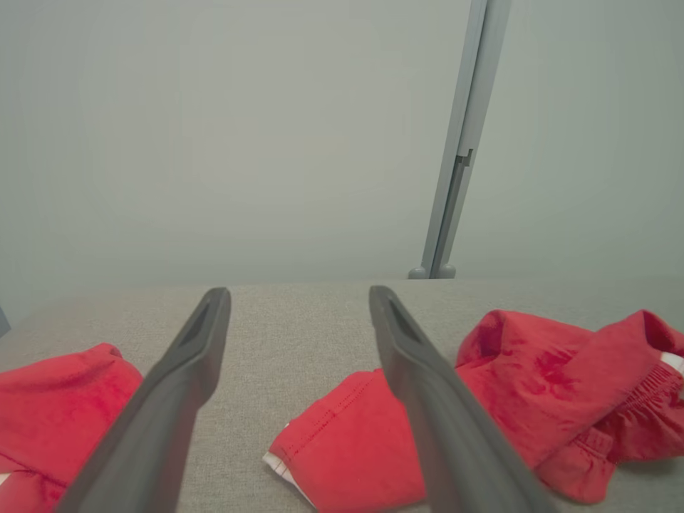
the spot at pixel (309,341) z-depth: 363 millimetres
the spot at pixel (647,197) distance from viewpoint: 869 millimetres
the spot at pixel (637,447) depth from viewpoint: 247 millimetres
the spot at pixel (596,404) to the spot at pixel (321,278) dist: 603 millimetres
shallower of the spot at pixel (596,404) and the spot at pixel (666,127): the spot at pixel (596,404)
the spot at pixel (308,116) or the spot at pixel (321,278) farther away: the spot at pixel (321,278)
